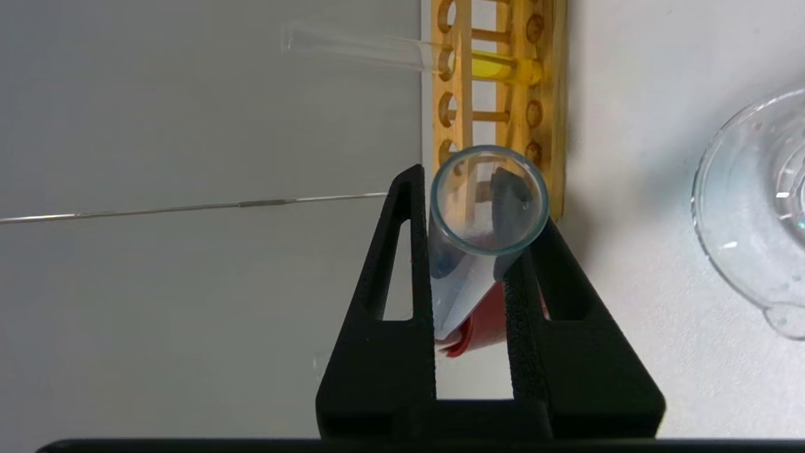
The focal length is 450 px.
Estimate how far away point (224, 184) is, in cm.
42.4
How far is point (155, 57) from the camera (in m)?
0.385
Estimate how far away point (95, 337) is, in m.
0.388
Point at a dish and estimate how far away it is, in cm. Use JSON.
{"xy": [796, 208], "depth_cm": 19.9}
